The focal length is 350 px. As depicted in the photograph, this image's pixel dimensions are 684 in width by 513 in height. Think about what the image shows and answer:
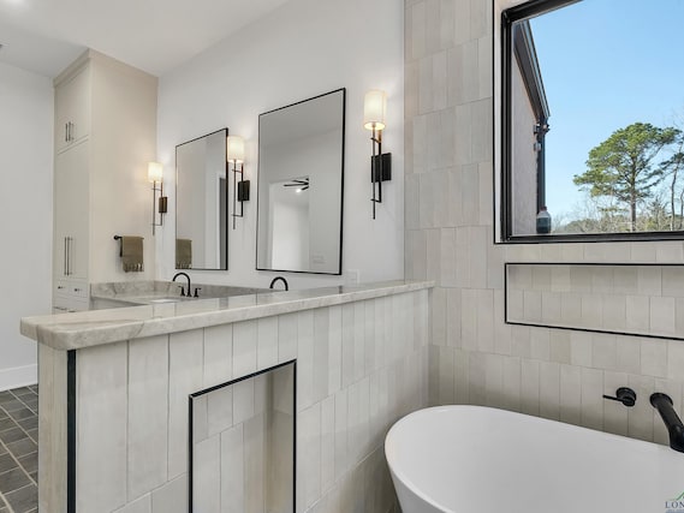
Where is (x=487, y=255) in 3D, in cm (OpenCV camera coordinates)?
(73, -1, 177)

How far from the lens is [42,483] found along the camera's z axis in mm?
634

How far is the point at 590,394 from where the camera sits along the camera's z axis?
156 cm

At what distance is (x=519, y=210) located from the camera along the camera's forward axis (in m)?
1.82

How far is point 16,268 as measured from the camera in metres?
3.37

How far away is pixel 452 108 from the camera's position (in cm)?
188

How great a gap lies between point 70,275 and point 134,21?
2373mm

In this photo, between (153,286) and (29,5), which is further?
(153,286)

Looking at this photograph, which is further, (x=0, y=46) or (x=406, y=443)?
(x=0, y=46)

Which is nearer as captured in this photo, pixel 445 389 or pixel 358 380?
pixel 358 380

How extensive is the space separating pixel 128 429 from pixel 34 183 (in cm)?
403

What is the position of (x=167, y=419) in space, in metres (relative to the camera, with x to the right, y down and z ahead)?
(-0.38, 0.35, 0.75)

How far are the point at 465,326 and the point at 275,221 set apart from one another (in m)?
1.50

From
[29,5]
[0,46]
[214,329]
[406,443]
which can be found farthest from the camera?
[0,46]

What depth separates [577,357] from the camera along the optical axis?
5.22 feet

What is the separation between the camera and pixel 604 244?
1495 millimetres

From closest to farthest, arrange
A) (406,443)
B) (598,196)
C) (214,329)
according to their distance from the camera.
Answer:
(214,329), (406,443), (598,196)

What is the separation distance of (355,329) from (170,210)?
9.41 ft

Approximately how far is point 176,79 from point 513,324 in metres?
3.70

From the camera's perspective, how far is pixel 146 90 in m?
3.56

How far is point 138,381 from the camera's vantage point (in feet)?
2.28

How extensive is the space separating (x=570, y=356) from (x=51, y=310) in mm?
4568

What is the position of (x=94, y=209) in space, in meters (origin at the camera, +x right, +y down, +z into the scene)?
(-2.26, -0.43, 3.15)
